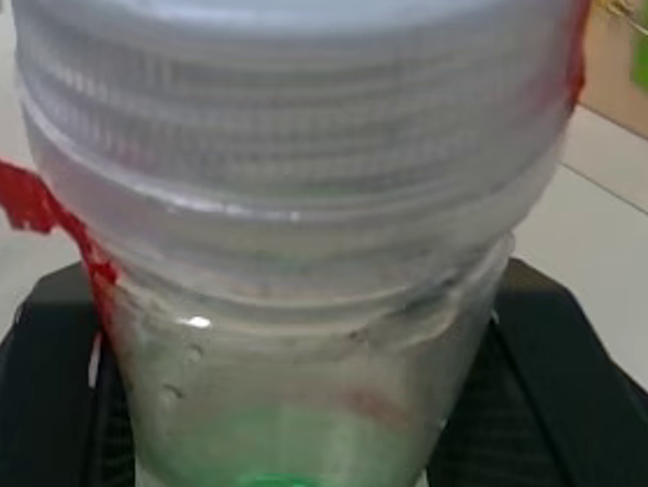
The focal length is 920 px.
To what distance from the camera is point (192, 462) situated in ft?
0.25

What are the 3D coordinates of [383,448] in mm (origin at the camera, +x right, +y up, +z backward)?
(4, -16, -74)

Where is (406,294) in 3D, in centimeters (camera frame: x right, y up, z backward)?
(0.5, -0.3, -6.2)

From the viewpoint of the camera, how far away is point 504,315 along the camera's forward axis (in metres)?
0.07

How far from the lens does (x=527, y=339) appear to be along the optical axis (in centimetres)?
7.2

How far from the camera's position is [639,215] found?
400 mm

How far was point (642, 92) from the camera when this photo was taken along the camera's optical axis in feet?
1.38

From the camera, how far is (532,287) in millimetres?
77

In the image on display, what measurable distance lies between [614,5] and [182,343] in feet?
1.25

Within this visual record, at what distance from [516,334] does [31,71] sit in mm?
41

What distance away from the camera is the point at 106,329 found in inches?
2.75

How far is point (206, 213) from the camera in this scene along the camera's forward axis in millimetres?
55

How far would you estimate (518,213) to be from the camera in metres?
0.06

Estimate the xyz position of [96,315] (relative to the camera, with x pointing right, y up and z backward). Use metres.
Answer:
(-0.018, -0.006, -0.071)
